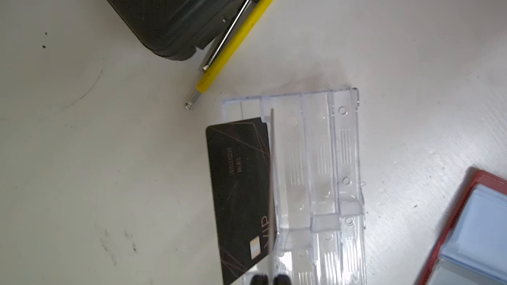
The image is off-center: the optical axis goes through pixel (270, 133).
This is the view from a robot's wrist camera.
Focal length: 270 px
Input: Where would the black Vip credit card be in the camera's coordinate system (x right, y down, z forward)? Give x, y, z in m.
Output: -0.020, 0.004, 0.163
